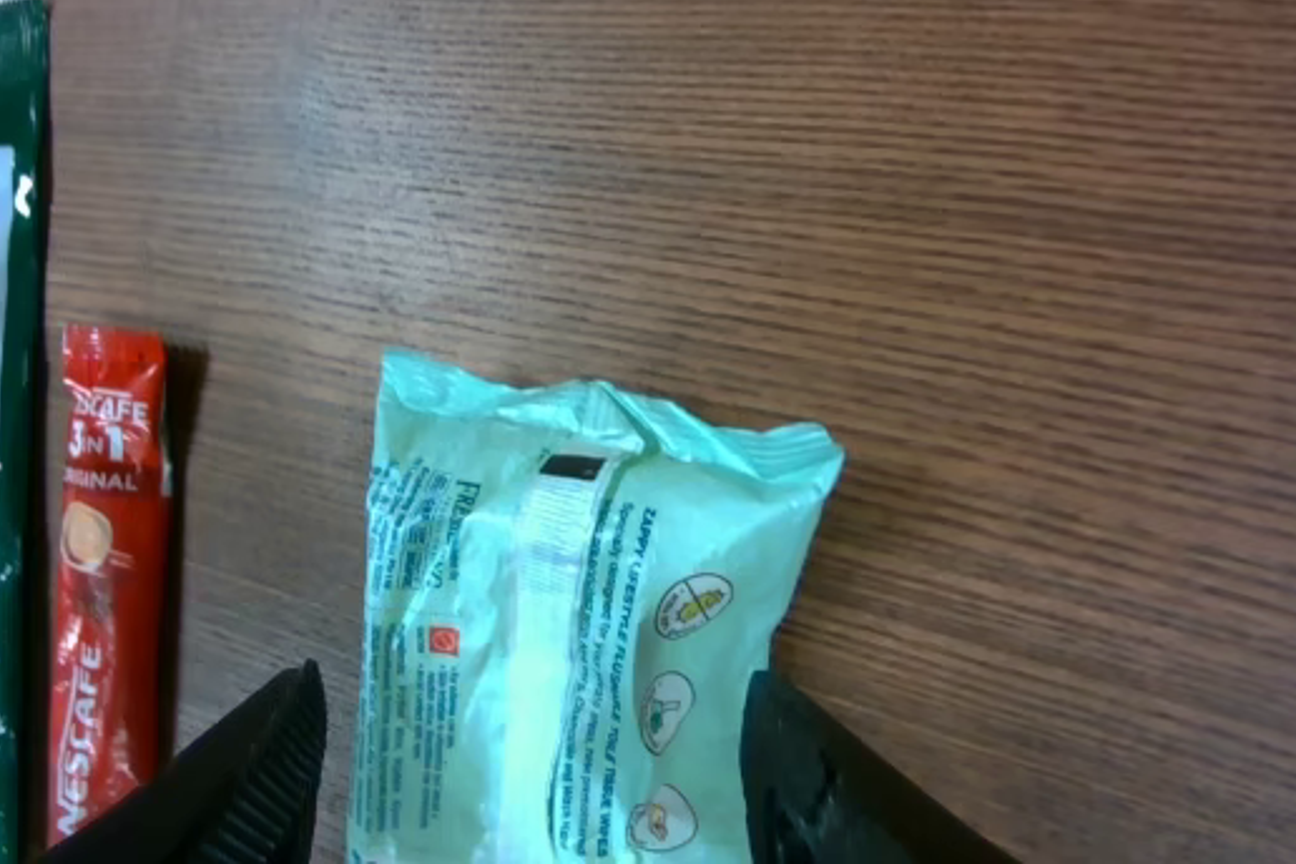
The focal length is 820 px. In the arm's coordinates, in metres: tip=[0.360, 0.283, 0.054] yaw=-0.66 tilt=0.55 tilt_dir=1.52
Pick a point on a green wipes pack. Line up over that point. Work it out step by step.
Green wipes pack: pixel (594, 523)
Spot straight below the gripper: (592, 648)
Gap right in the picture ~ 0.000 m
Gap up in the picture ~ 0.019 m
Picture right, in the arm's axes = (cos(yaw), sin(yaw)) = (cos(-0.66), sin(-0.66)) = (0.790, -0.613)
Picture up, in the arm's axes = (-sin(yaw), cos(yaw)) = (0.613, 0.790)
Move = gap right * picture right + gap up * picture up = 0.000 * (0.790, -0.613) + 0.019 * (0.613, 0.790) = (0.012, 0.015) m
Goal = tip + move = (0.360, 0.283) + (0.012, 0.015) = (0.372, 0.298) m
Length of the move = sqrt(0.012**2 + 0.015**2) = 0.019 m
Lined up already (within 0.02 m)? 0.019 < 0.02, so yes
